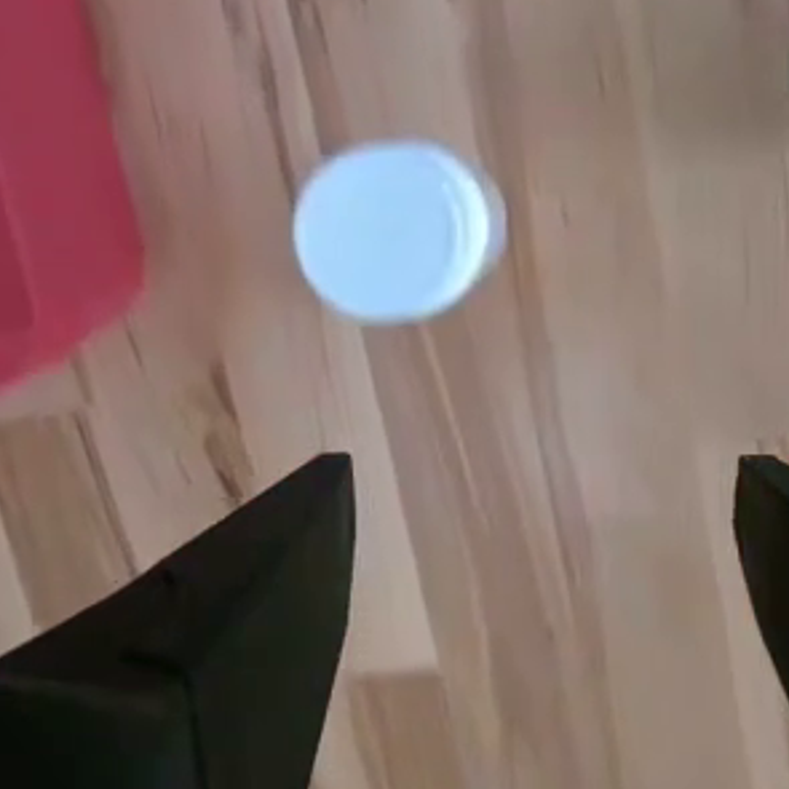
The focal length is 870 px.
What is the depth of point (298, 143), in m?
0.248
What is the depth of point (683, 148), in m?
0.235
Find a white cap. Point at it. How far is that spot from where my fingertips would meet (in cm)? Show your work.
Where the fingertips would meet: pixel (554, 486), depth ~ 10.9 cm
White cap: pixel (397, 212), depth ~ 17.6 cm
Forward = object depth - fingertip depth = 17.6 - 10.9 = 6.7 cm
Right of the fingertips ~ -2.5 cm
Down from the fingertips ~ -4.4 cm
Total distance = sqrt(forward**2 + right**2 + down**2) = sqrt(6.7**2 + (-2.5)**2 + (-4.4)**2) = 8.4 cm
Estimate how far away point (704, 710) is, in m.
0.261
